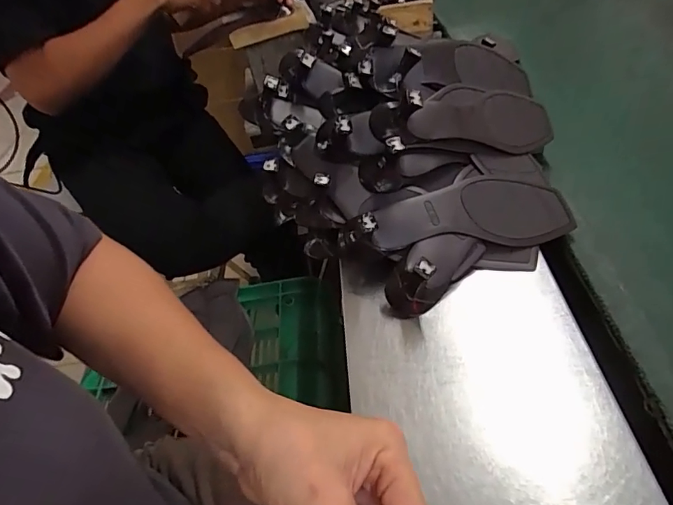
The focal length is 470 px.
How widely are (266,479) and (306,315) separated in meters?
0.53

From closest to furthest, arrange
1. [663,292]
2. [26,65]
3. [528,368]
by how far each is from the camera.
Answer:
[528,368], [663,292], [26,65]

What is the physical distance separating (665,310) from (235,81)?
1349 millimetres

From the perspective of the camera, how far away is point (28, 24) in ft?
2.52

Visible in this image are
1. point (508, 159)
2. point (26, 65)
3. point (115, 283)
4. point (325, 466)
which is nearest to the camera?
point (325, 466)

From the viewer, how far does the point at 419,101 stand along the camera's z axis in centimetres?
43.4

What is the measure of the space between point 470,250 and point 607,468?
206 millimetres

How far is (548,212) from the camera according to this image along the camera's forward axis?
1.541ft

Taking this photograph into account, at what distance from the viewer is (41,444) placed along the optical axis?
0.630 feet

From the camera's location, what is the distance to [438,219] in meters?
0.45

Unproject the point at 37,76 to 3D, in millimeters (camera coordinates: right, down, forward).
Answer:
(-501, -295, 802)

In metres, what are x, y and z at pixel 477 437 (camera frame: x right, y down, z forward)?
(0.102, 0.134, 0.339)

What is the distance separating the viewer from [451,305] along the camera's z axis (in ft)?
1.41

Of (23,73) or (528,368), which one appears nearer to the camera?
(528,368)

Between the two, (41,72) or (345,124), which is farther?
(41,72)

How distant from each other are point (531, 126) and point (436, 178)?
15.2 cm

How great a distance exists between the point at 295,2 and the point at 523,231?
0.77m

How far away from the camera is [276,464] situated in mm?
218

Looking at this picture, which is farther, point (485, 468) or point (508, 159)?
point (508, 159)

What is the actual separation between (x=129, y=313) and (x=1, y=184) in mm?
106

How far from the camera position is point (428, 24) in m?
0.84

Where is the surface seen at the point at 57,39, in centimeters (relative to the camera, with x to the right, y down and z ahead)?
(-45.3, -34.6, 77.7)

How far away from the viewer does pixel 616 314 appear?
1.357ft
